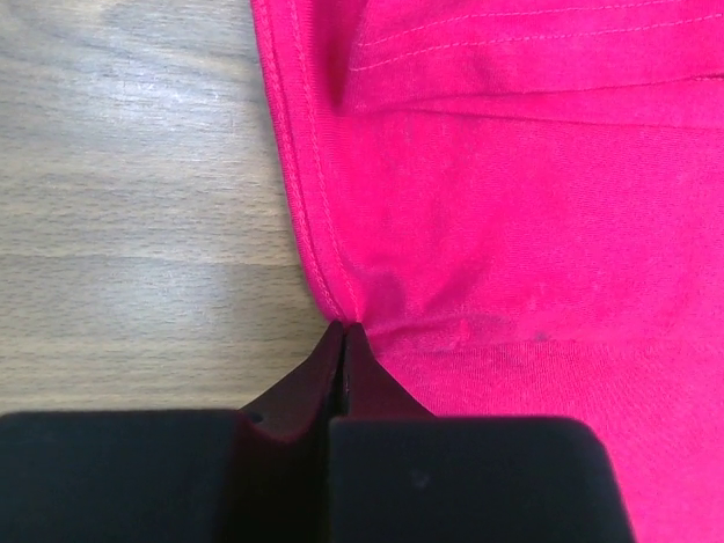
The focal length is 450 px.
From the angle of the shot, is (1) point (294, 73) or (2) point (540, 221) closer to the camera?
(1) point (294, 73)

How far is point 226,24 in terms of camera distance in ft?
0.398

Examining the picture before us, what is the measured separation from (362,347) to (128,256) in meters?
0.078

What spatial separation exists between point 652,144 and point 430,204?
75 millimetres

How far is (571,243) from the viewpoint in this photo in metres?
0.149

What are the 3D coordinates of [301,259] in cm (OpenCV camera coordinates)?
(-1.9, -0.4, 14.1)

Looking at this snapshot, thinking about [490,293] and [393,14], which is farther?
[490,293]

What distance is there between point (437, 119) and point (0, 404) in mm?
168

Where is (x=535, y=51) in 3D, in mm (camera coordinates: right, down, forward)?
(50, -63, 130)

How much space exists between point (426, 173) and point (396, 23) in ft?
0.139

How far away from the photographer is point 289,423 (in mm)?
71

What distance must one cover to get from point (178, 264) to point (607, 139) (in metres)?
0.141

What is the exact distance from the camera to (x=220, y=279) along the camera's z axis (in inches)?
5.66

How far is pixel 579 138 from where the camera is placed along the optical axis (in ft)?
0.468

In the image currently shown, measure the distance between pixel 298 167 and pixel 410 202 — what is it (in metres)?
0.037

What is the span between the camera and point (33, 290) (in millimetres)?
137

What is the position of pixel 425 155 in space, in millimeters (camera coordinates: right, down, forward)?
(20, -36, 140)

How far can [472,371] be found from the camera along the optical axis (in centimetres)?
15.9

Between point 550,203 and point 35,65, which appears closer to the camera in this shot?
point 35,65

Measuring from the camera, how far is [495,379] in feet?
0.527

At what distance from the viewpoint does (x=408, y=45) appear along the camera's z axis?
128 millimetres
